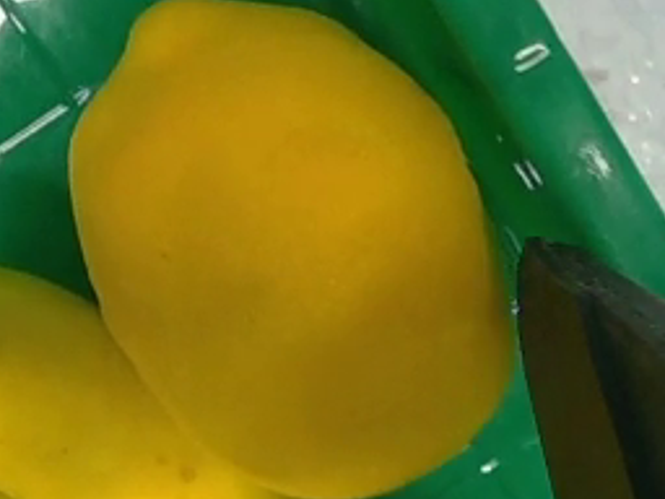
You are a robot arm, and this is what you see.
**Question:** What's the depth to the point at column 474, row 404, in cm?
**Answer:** 15.5 cm

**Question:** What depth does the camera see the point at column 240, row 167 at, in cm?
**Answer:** 13.8 cm

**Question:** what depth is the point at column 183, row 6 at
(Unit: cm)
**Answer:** 15.0 cm

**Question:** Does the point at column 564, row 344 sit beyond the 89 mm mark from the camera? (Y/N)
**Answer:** Y

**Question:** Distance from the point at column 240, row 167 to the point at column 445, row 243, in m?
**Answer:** 0.031 m

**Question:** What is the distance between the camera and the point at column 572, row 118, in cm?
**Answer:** 13.6 cm

